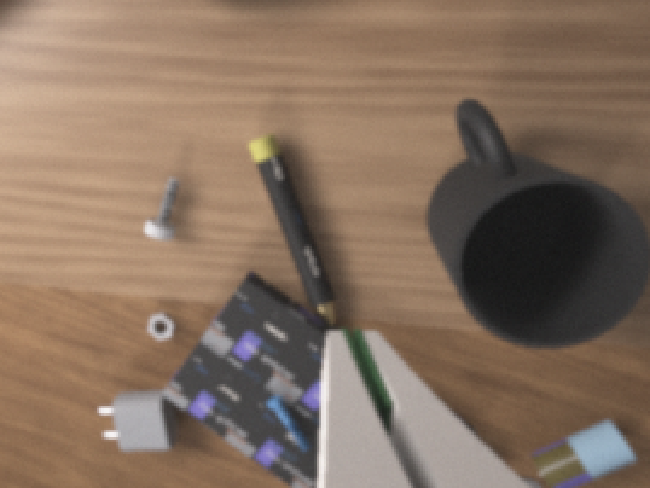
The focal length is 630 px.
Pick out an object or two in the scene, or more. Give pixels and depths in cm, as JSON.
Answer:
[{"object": "box", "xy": [257, 370], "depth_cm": 40.6}, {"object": "marker", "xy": [296, 225], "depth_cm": 38.7}, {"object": "bolt", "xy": [165, 213], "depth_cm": 39.2}, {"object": "nut", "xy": [158, 332], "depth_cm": 42.0}, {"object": "battery", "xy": [583, 457], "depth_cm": 40.8}, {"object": "mug", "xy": [535, 242], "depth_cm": 39.8}]

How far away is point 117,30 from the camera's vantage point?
37.8 cm

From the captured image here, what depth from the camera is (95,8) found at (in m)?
0.375

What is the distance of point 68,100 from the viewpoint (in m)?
0.389

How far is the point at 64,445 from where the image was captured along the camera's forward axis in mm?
450

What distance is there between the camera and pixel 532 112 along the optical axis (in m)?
0.385

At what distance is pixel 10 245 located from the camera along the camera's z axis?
41.3 centimetres
